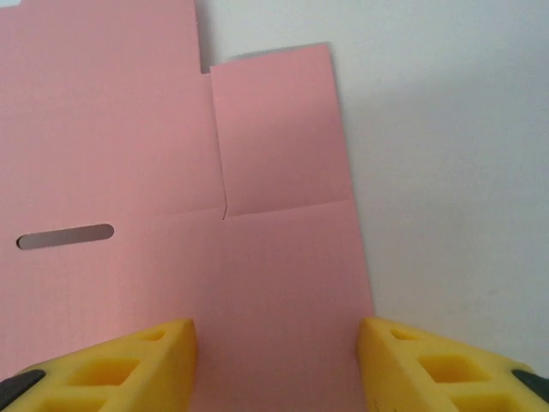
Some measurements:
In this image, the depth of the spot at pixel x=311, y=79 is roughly 10 cm.
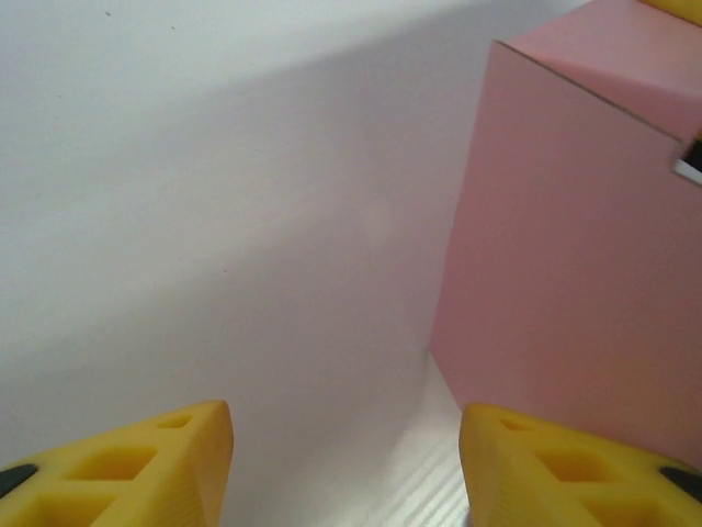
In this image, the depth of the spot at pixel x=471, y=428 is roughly 9 cm.
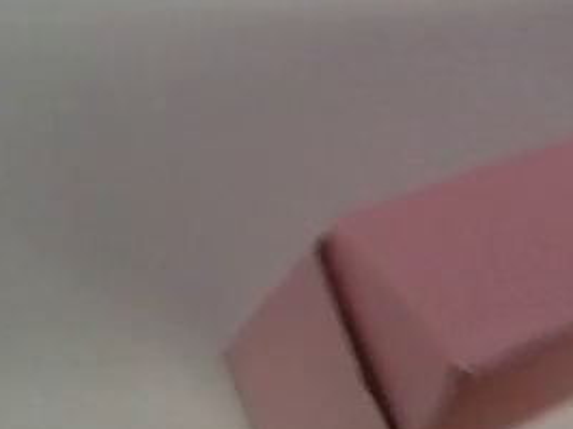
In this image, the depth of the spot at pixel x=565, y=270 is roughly 12 cm.
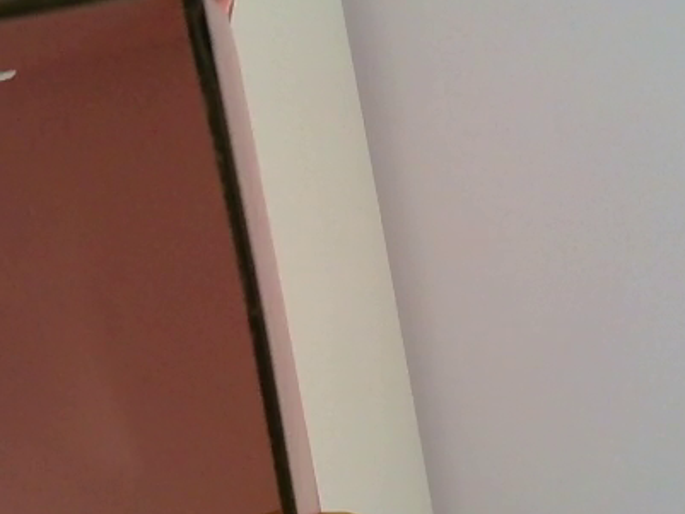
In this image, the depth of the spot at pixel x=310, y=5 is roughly 37 cm.
